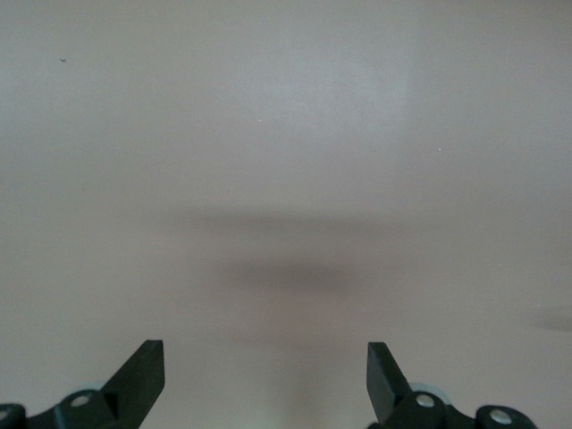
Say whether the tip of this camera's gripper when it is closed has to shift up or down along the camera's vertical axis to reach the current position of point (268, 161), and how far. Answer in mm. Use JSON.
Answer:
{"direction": "up", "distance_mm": 152}

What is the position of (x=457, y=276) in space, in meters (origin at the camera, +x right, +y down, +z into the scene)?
(0.277, 0.096, 0.566)

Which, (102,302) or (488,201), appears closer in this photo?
(488,201)

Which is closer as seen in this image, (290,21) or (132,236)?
(290,21)

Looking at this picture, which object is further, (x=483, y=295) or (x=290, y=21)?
(x=483, y=295)

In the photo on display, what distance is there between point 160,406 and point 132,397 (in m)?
0.637

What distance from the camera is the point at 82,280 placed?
606mm

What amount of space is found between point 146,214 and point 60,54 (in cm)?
27.5

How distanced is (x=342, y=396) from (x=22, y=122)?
713mm

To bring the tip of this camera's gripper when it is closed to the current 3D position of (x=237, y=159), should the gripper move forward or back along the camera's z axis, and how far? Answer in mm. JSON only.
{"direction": "forward", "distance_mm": 382}

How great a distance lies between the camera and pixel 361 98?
1.692ft

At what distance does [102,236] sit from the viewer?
587mm

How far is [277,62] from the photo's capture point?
511mm

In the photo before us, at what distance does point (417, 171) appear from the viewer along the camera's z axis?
0.534 meters

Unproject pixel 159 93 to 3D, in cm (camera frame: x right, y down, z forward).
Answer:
(-19.9, -19.3, 53.1)

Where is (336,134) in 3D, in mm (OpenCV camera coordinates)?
(73, -128, 529)

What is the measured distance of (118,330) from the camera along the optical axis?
624mm

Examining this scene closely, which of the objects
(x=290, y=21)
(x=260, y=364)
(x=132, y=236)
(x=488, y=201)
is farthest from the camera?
(x=260, y=364)

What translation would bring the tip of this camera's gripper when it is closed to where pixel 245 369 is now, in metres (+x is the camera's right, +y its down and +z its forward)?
(-0.068, 0.212, 0.461)

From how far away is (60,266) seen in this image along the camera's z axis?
604 millimetres

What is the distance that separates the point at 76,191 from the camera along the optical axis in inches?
22.52

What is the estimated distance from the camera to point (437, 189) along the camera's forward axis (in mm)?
538

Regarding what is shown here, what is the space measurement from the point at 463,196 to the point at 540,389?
1.241 feet

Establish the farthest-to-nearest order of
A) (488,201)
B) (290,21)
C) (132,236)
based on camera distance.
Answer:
(132,236) → (488,201) → (290,21)

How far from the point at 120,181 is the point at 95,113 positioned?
113 millimetres

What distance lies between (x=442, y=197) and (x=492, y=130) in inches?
4.81

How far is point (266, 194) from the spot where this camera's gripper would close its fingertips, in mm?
404
